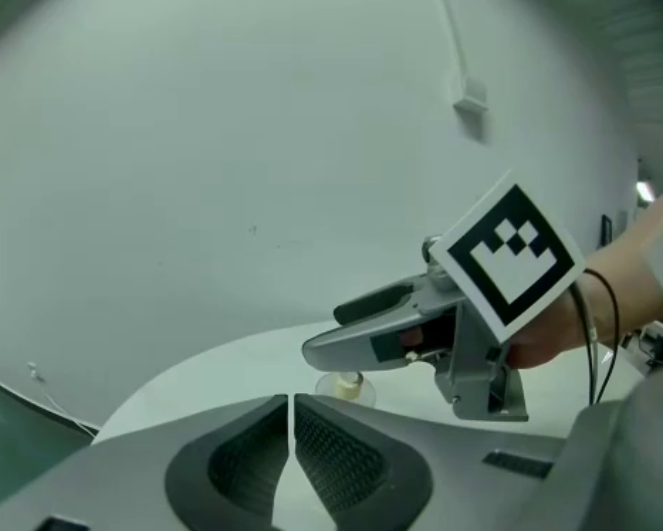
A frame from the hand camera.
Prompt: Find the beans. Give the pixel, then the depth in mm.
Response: no beans in view

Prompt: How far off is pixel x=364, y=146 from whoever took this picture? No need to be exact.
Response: around 462 mm

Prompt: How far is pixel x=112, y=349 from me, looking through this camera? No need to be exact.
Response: around 441 mm

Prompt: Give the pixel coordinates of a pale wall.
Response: x=261, y=146

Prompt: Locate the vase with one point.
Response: not found

